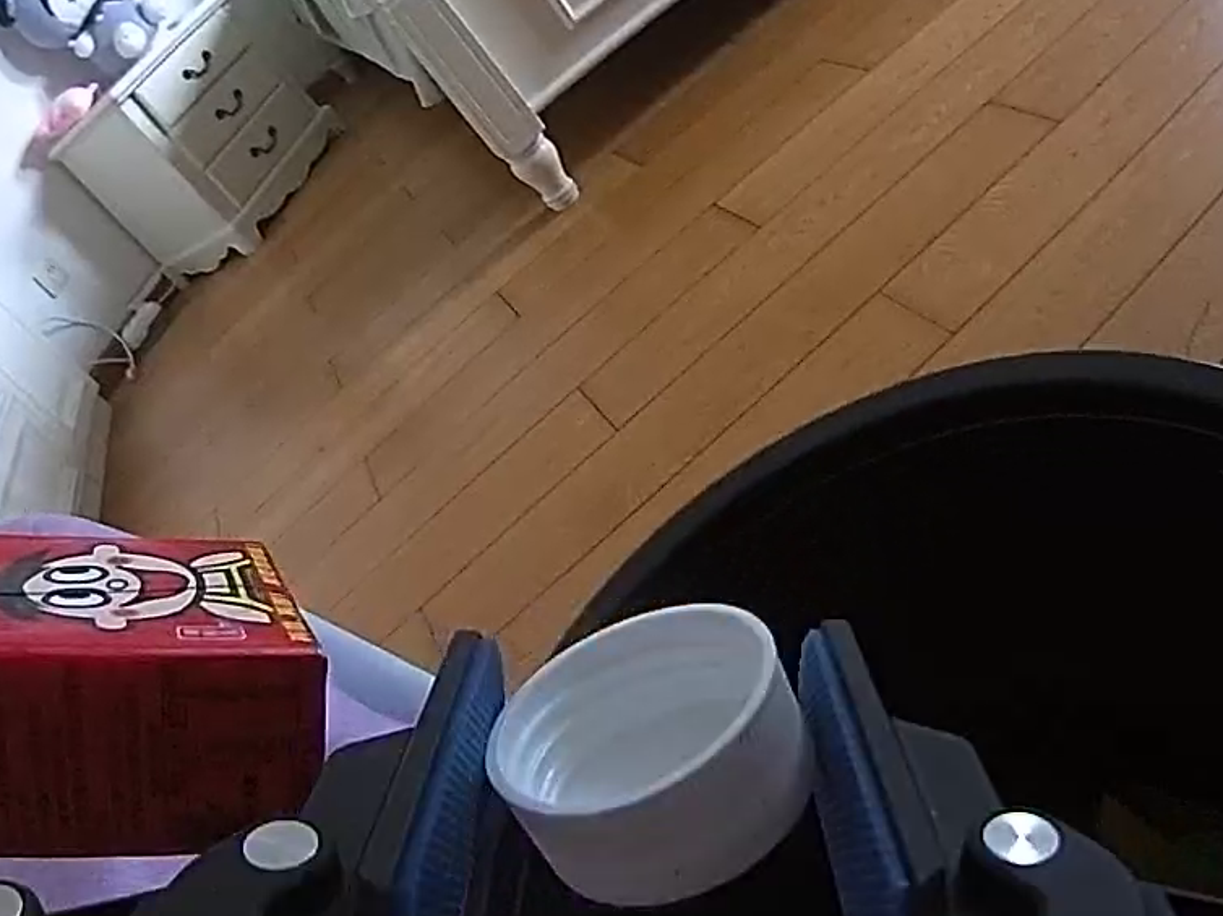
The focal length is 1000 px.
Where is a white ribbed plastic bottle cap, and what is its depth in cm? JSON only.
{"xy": [660, 749], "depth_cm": 10.1}
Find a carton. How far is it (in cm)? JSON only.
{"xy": [28, 725], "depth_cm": 9.9}
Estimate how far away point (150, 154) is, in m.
2.358
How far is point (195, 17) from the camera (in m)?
2.437
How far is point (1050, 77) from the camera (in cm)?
109.5
